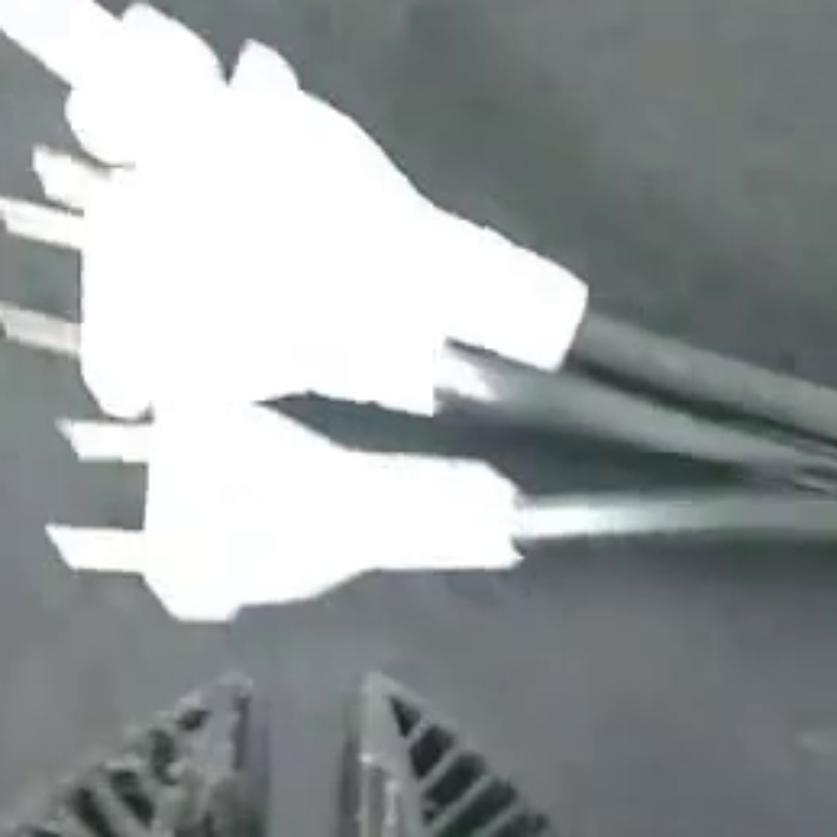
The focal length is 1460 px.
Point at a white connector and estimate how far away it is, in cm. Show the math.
Location: (263, 515)
Edge pixels: (277, 415), (287, 599)
Size in the image = sqrt((287 - 277)^2 + (599 - 415)^2) = 184 px
Actual size: about 2.1 cm
Depth = focal length * actual size / size in the image = 1460 * 2.1 / 184 = 16.7 cm
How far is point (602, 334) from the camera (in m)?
0.153
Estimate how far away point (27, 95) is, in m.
0.174
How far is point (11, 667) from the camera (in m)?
0.187
